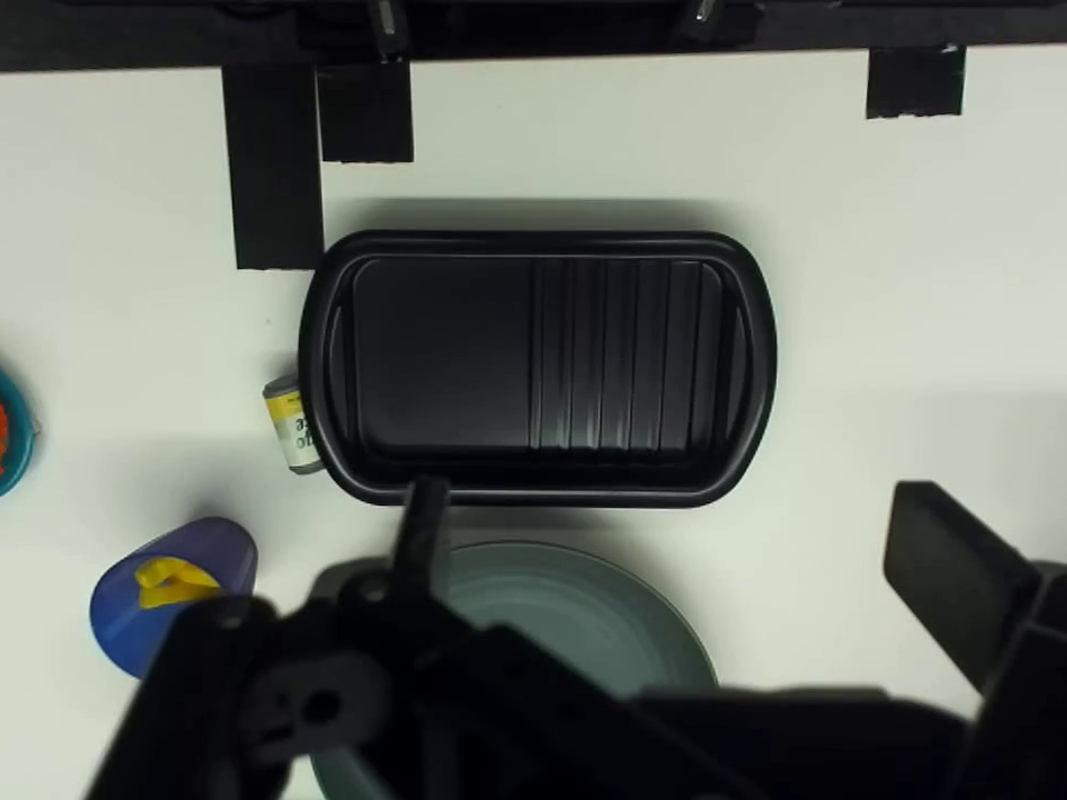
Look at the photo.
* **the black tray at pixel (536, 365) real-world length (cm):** 25.6
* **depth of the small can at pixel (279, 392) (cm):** 45.0
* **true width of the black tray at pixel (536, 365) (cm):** 15.1
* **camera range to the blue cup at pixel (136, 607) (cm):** 44.4
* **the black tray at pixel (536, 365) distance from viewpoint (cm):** 46.6
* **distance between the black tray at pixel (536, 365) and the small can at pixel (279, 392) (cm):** 14.4
